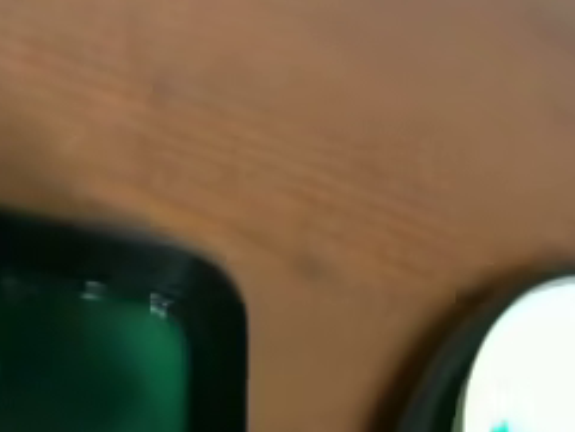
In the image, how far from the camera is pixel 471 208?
0.392 metres

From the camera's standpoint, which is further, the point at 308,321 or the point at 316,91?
the point at 316,91

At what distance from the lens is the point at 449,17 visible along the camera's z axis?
46.5 centimetres

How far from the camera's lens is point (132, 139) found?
32.1 cm

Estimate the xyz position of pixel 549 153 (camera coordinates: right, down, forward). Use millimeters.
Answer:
(136, -32, 442)

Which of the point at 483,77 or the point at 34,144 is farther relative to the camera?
the point at 483,77

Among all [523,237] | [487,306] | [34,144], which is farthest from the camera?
[523,237]

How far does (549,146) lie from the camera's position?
0.446 metres

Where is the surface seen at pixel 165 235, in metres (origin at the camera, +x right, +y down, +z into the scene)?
(-0.049, 0.008, 0.304)

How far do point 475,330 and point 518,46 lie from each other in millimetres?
209

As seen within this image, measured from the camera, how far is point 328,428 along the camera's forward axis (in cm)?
29.4

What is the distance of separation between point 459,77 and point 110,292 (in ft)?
0.812

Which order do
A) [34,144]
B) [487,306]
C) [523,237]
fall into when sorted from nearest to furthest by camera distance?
[34,144], [487,306], [523,237]

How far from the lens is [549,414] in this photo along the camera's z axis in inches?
13.22

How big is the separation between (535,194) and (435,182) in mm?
61

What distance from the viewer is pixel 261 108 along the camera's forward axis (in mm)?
363

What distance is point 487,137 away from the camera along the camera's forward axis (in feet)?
1.397

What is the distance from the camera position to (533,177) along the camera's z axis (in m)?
0.425

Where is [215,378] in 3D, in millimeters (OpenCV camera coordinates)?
(-25, 56, 263)

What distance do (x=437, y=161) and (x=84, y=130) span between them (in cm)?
17.7

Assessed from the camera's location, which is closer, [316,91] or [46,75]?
[46,75]

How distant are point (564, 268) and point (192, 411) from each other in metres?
0.211

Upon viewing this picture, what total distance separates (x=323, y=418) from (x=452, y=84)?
0.701 feet
